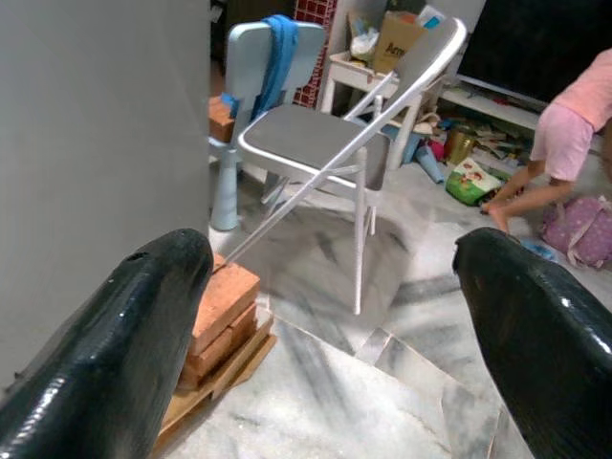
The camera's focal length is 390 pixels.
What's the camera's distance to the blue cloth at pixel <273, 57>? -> 41.9 in.
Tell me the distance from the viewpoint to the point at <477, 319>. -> 3.7 in.
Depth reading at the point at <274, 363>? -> 37.7 in.
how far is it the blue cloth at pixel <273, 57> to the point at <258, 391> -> 33.8 in.
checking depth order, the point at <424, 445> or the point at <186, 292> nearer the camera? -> The point at <186, 292>.
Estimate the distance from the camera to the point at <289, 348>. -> 39.3 in.
